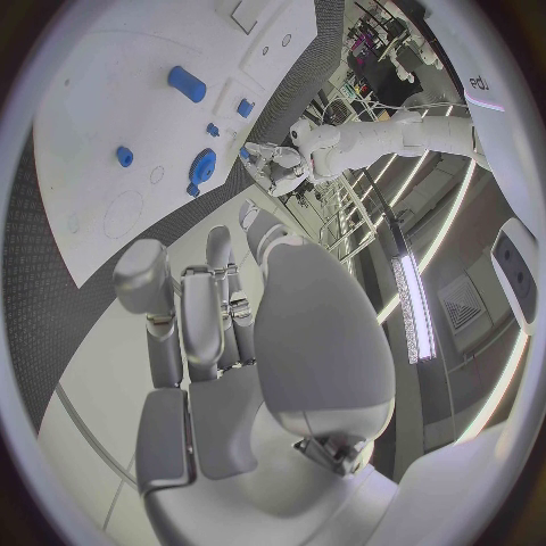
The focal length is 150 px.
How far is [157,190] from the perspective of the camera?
187 mm

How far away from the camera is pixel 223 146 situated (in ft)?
0.88

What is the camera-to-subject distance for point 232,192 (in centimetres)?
56.6

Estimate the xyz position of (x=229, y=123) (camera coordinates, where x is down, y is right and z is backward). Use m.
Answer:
(-0.221, -0.070, -0.226)

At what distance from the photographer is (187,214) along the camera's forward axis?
1.129 ft

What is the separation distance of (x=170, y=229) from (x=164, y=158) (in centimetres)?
17.8

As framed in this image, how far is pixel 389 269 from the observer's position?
2036mm

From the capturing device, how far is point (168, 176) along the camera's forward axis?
19.1cm

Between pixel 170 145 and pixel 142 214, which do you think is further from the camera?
pixel 142 214

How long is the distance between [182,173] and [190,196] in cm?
7.8

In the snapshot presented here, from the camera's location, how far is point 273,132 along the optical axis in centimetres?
44.8

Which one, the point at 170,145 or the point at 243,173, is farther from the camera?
the point at 243,173

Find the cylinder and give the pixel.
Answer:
(187,83)

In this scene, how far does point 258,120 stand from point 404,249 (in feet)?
2.28

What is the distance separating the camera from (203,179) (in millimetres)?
253

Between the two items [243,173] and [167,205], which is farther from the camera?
[243,173]

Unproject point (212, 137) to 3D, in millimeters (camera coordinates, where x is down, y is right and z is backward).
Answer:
(-190, -96, -217)

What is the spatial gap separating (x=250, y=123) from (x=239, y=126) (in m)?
0.04
